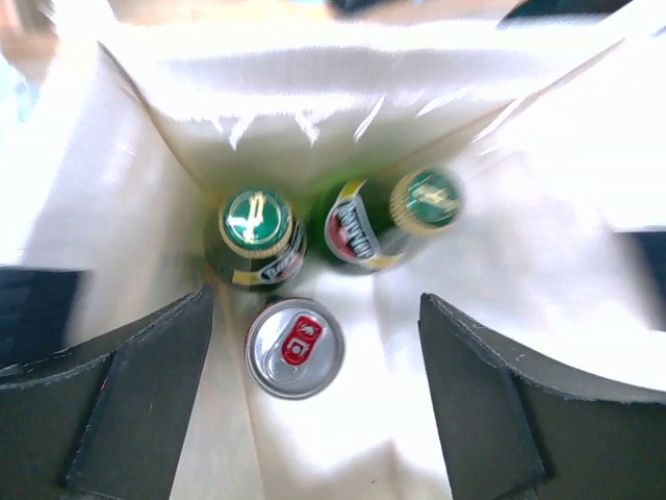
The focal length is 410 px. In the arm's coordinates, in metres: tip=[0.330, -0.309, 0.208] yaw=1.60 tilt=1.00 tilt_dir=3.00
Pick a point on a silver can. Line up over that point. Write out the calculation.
Silver can: pixel (295, 343)
Where the gripper would land: (290, 298)
Gap right in the picture ≈ 0.002 m
Gap up in the picture ≈ -0.023 m
Picture right, in the arm's axes = (cos(yaw), sin(yaw)) = (cos(1.60), sin(1.60)) = (-0.029, 1.000)
Picture up, in the arm's axes = (-sin(yaw), cos(yaw)) = (-1.000, -0.029)
Move = gap right × picture right + gap up × picture up = 0.002 × (-0.029, 1.000) + (-0.023) × (-1.000, -0.029) = (0.023, 0.003) m
New position = tip + move = (0.330, -0.309) + (0.023, 0.003) = (0.353, -0.306) m
Length of the move = √(0.023² + 0.003²) = 0.023 m
Lined up to begin with (within 0.02 m)? 0.023 ≥ 0.02, so no
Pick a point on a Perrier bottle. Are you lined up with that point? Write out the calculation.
Perrier bottle: pixel (368, 221)
Where the gripper would land: (290, 298)
Gap right in the picture ≈ 0.039 m
Gap up in the picture ≈ 0.041 m
Picture right, in the arm's axes = (cos(yaw), sin(yaw)) = (cos(1.60), sin(1.60)) = (-0.029, 1.000)
Picture up, in the arm's axes = (-sin(yaw), cos(yaw)) = (-1.000, -0.029)
Move = gap right × picture right + gap up × picture up = 0.039 × (-0.029, 1.000) + 0.041 × (-1.000, -0.029) = (-0.042, 0.038) m
New position = tip + move = (0.330, -0.309) + (-0.042, 0.038) = (0.288, -0.271) m
Length of the move = √((-0.042)² + 0.038²) = 0.057 m
Lined up (within 0.02 m)? 0.057 ≥ 0.02, so no
